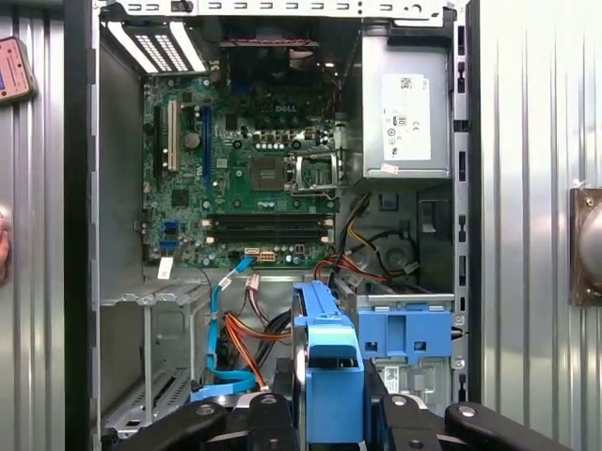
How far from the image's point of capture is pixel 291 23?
12.94 inches

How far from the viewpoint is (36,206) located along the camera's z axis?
48.5 centimetres

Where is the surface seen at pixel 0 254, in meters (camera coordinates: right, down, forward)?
(-0.380, 0.030, 0.465)

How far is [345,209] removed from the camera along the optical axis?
484mm

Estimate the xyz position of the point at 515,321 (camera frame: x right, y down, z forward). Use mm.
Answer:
(289, 123, 496)

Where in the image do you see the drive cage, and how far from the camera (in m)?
(407, 335), 0.321 m

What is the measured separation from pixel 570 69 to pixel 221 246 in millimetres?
523

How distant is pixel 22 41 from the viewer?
480 mm

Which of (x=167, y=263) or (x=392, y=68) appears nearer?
(x=392, y=68)

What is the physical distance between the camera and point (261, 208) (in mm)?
473

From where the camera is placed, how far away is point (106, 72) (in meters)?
0.385

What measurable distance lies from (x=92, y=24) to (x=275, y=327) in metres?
0.347

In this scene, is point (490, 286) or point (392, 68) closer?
point (392, 68)

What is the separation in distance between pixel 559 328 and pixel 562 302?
0.117 feet

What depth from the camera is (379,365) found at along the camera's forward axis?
0.329m

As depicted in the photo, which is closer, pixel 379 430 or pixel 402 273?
pixel 379 430

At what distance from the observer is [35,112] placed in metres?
0.485

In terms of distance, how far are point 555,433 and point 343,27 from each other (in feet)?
1.880
